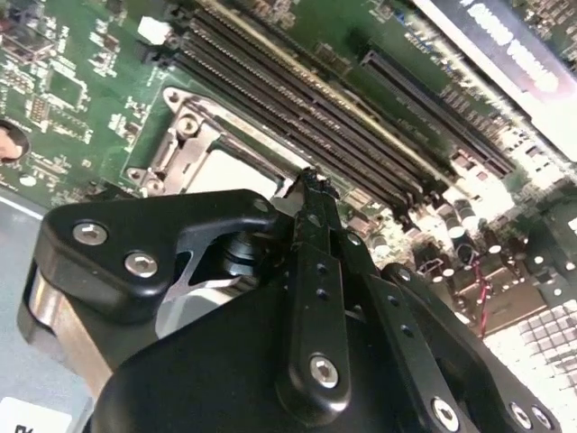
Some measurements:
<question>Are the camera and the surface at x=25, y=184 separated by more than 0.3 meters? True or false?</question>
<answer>false</answer>
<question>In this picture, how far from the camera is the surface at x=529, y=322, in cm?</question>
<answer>About 18.7 centimeters from the camera.</answer>
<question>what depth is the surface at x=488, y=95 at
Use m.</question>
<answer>The surface at x=488, y=95 sits about 0.085 meters away.</answer>
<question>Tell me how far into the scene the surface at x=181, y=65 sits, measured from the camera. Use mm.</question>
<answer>Around 153 millimeters.</answer>
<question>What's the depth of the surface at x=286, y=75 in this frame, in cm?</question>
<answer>I'd estimate 15.2 centimeters.</answer>
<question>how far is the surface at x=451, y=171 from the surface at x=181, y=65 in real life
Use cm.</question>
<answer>Close to 13.2 centimeters.</answer>
